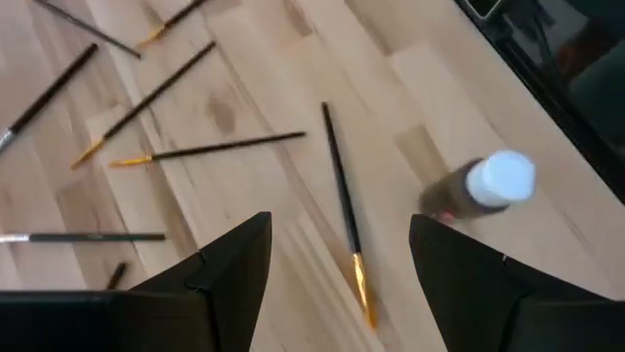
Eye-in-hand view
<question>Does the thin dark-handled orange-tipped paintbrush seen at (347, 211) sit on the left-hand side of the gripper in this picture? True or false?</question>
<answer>false</answer>
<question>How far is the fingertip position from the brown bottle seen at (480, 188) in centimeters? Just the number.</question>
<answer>9.6</answer>
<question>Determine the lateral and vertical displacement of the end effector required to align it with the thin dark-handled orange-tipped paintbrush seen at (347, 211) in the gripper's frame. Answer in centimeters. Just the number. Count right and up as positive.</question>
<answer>(1.5, -5.4)</answer>
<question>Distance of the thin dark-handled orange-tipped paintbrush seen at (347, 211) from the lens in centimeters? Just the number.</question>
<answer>24.9</answer>
